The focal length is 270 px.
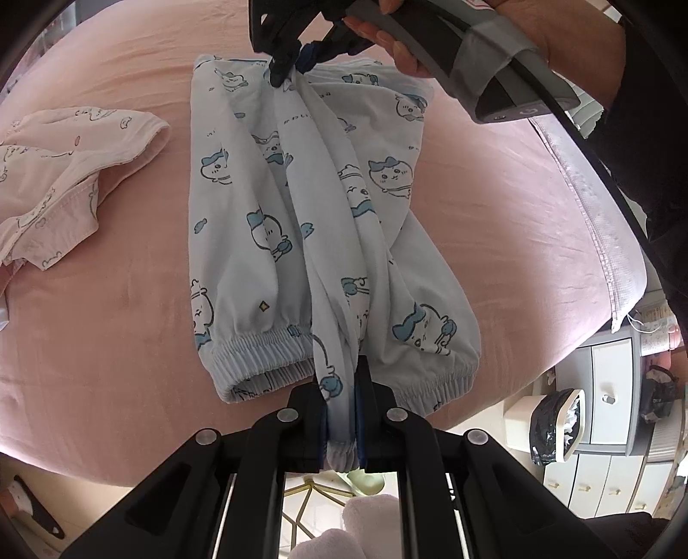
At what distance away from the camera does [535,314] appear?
0.775 ft

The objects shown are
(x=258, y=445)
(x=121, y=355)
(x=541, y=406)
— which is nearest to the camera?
(x=258, y=445)

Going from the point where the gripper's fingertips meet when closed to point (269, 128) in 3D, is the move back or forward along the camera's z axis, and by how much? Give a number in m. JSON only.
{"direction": "forward", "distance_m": 0.033}

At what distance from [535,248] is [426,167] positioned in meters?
0.181

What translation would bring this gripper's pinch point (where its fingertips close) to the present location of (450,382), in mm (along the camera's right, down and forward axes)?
(67, 19, 15)

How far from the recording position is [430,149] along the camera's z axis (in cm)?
24.7

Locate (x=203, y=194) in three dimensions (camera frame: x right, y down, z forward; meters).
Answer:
(-0.084, -0.060, 0.138)

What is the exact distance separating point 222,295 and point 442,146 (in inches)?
11.03

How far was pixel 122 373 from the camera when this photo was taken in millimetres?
112

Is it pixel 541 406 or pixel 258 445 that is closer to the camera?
pixel 258 445

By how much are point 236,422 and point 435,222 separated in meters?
0.213

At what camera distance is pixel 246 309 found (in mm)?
120

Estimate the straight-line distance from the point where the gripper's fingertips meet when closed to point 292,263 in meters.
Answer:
0.058

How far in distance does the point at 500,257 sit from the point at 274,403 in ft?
0.803

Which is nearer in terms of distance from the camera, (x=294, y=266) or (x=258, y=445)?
(x=258, y=445)

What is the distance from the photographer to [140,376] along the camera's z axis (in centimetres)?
11.7

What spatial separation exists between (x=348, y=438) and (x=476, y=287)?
0.178 meters

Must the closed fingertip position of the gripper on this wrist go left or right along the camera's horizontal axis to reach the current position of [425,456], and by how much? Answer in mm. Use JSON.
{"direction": "right", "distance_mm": 23}

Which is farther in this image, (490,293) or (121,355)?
(490,293)

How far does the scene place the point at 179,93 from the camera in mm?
170

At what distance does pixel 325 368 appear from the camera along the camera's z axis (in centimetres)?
9.7

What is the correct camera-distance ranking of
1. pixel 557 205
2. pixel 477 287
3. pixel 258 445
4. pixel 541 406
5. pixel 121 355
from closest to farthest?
pixel 258 445
pixel 121 355
pixel 477 287
pixel 557 205
pixel 541 406

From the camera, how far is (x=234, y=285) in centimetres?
12.4

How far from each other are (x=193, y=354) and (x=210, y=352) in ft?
0.074

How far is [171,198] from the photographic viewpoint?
0.484 ft

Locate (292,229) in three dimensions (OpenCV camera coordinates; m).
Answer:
(-0.027, -0.036, 0.147)

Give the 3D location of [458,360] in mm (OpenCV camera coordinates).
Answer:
(71, 40, 145)
